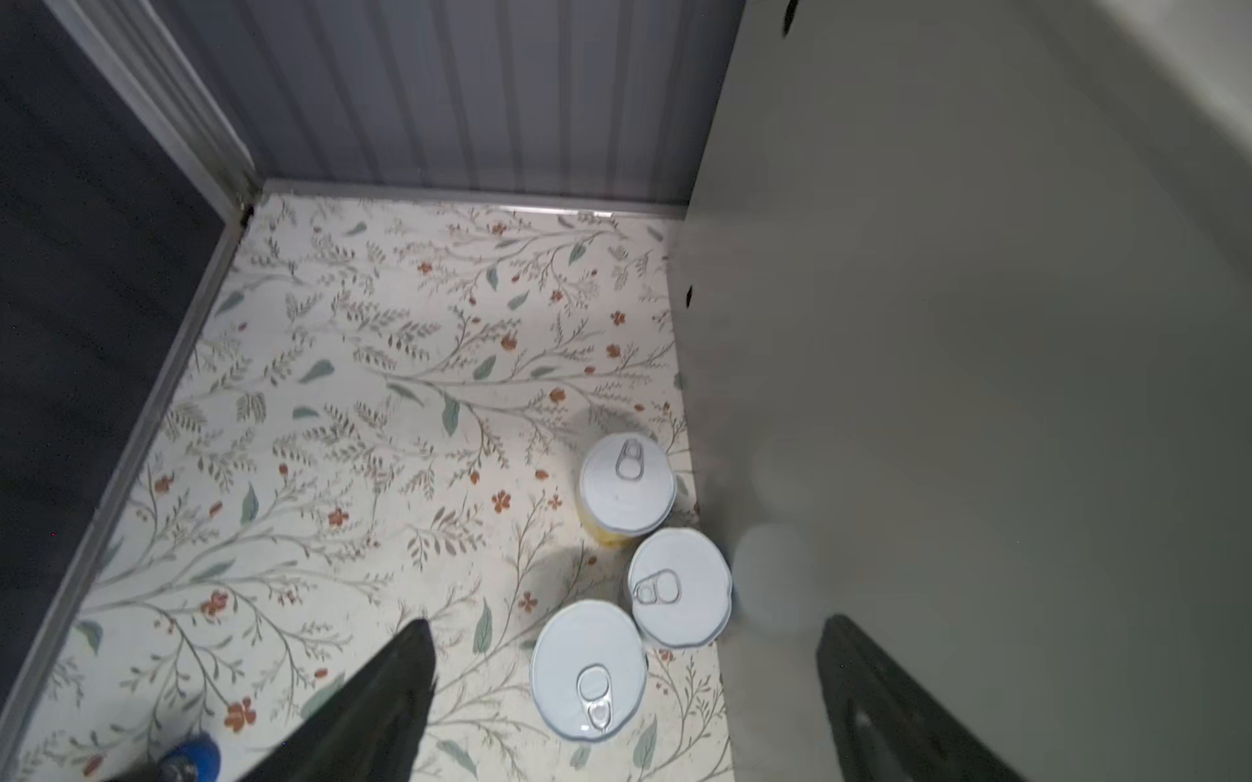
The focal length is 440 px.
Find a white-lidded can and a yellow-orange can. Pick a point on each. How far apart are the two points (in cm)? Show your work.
White-lidded can: at (589, 663), depth ≈ 28.0 cm
Yellow-orange can: at (628, 484), depth ≈ 33.5 cm
Offset across the image ≈ 9.9 cm
Depth offset = 33.5 - 28.0 = 5.5 cm
Straight-line distance = sqrt(offset across the image^2 + depth offset^2) = sqrt(9.9^2 + 5.5^2) = 11.3 cm
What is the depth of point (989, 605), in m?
0.126
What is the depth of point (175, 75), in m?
0.420
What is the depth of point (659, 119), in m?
0.494
